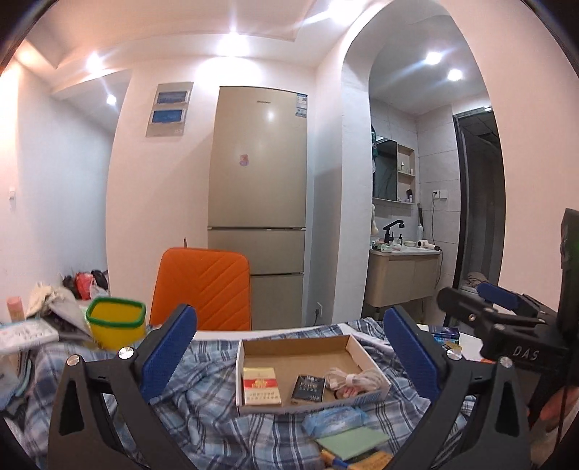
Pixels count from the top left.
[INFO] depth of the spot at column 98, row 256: 240.7 cm
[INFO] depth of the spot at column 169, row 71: 128.3 cm
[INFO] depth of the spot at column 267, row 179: 113.0 cm
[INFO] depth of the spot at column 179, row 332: 8.8 cm
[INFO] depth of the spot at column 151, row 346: 7.0 cm
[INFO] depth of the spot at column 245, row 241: 113.5 cm
